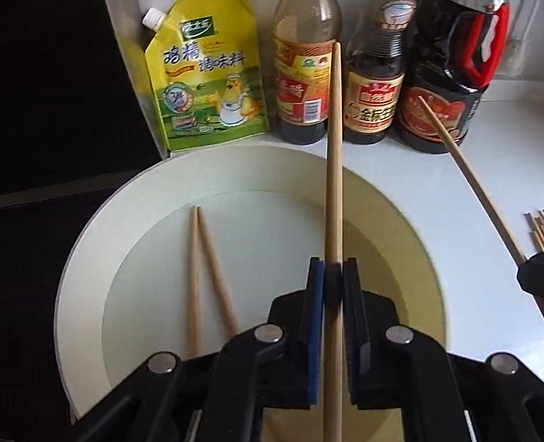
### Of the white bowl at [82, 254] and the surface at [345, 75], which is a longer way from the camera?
the surface at [345, 75]

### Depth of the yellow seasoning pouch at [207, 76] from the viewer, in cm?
approximately 34.9 centimetres

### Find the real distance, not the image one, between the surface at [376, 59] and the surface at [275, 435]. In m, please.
approximately 0.344 metres

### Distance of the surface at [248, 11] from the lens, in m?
approximately 0.304 metres

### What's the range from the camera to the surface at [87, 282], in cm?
approximately 26.0 centimetres

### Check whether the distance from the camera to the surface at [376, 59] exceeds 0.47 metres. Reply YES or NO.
NO

